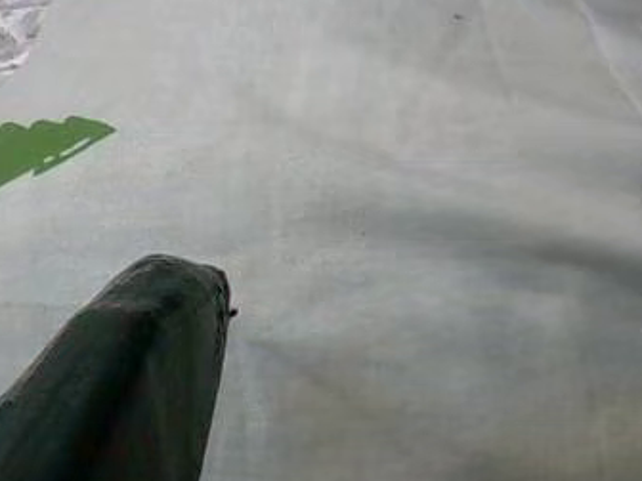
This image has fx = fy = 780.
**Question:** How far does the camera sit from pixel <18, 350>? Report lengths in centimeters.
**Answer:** I'd say 19.0 centimeters.

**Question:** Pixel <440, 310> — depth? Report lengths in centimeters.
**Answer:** Estimated at 17.4 centimeters.

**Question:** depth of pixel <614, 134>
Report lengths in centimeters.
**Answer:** It's 19.0 centimeters away.

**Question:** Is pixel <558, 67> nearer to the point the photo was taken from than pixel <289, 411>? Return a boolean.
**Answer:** False

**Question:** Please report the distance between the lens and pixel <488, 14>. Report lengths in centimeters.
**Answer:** Looks like 24.3 centimeters.

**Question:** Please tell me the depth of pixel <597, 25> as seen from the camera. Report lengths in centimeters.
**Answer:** Somewhere near 24.2 centimeters.

